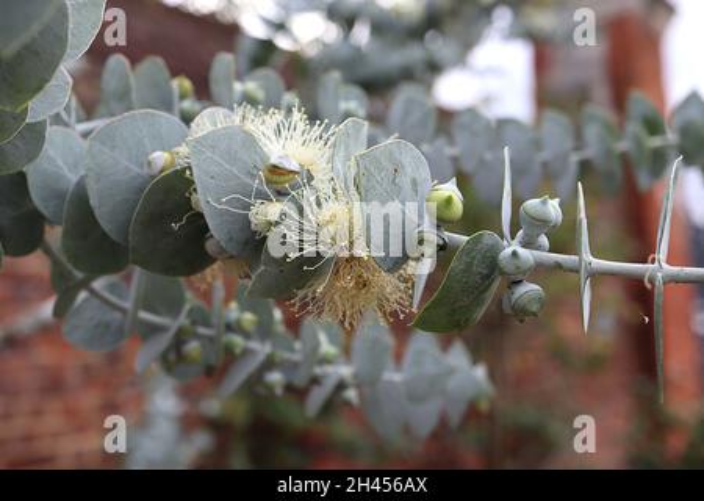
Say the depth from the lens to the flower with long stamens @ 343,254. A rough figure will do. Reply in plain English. The distance from the camera to the flower with long stamens @ 343,254 is 14 inches.
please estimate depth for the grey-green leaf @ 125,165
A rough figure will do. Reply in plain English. Seen from the camera, the grey-green leaf @ 125,165 lies at a depth of 15 inches.
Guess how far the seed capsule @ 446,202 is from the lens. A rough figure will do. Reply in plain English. From where the picture was taken, the seed capsule @ 446,202 is about 13 inches away.
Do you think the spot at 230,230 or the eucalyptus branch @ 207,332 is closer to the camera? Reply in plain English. In the depth comparison of the spot at 230,230 and the eucalyptus branch @ 207,332, the closer one is the spot at 230,230.
